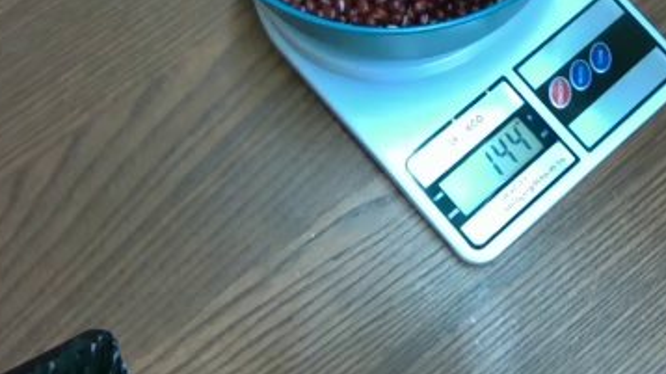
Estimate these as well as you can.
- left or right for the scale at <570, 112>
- Right, as far as I can tell.
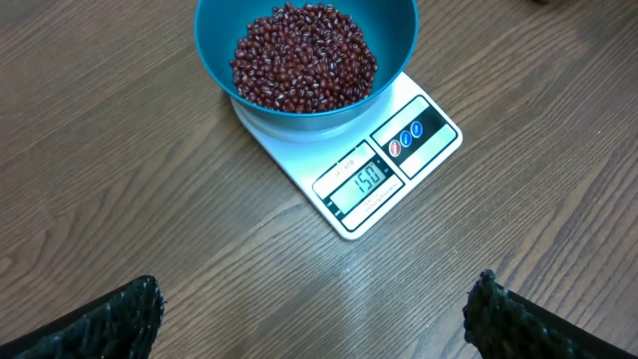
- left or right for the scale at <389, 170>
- Right, as far as I can tell.
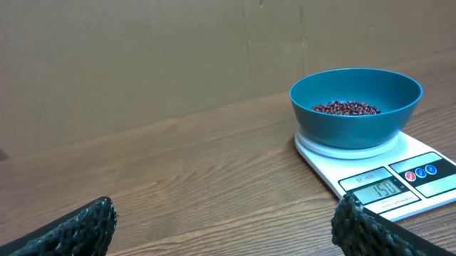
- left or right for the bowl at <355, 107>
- Right, as far as I can tell.
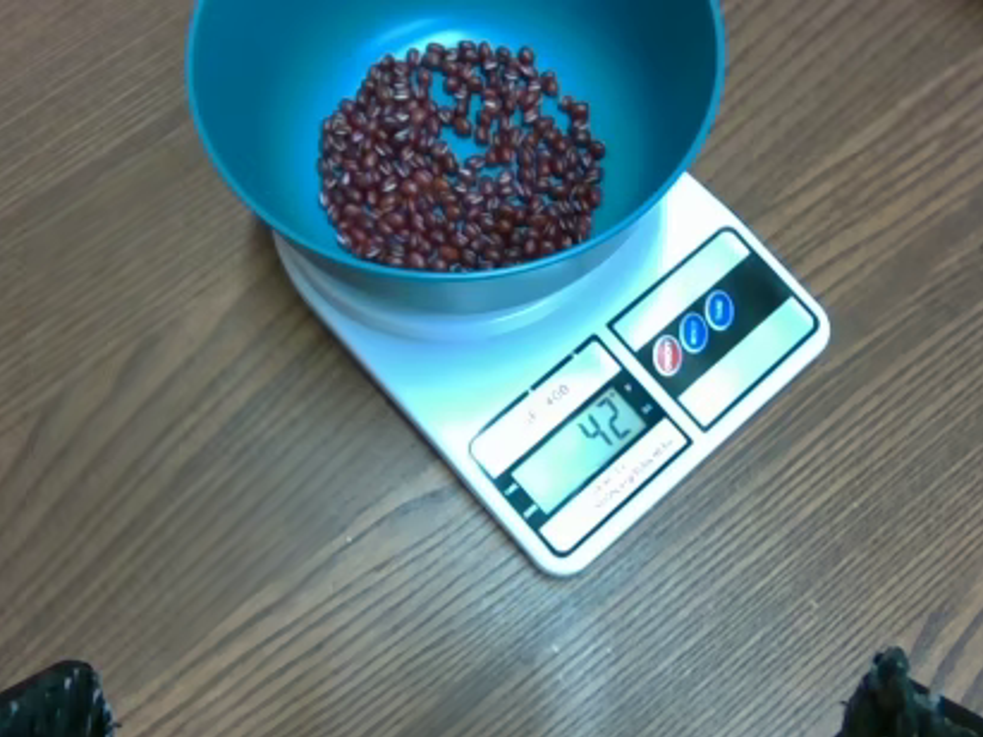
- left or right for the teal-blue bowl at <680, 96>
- Right, as far as I can tell.
